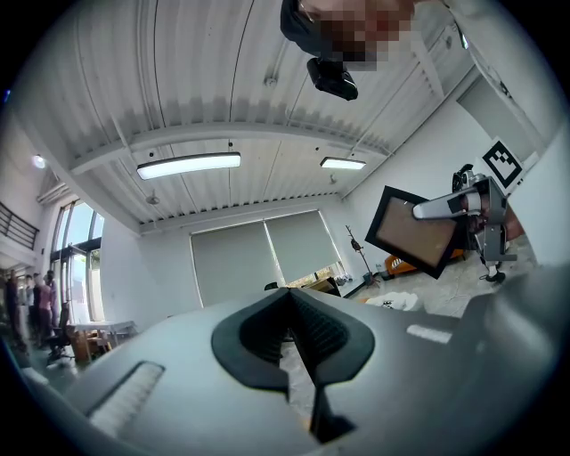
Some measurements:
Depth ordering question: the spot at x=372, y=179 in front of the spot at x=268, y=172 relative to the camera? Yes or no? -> no
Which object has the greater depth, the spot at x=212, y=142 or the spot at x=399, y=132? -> the spot at x=399, y=132
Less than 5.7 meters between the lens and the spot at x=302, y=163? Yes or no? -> yes
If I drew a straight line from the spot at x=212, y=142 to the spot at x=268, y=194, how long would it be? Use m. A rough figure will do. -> 1.6 meters
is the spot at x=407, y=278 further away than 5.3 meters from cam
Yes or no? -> no
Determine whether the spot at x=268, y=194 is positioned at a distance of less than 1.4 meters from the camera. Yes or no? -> no
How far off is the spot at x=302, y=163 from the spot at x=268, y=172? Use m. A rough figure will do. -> 0.6 meters
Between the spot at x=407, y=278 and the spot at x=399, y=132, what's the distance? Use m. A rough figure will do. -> 3.2 meters
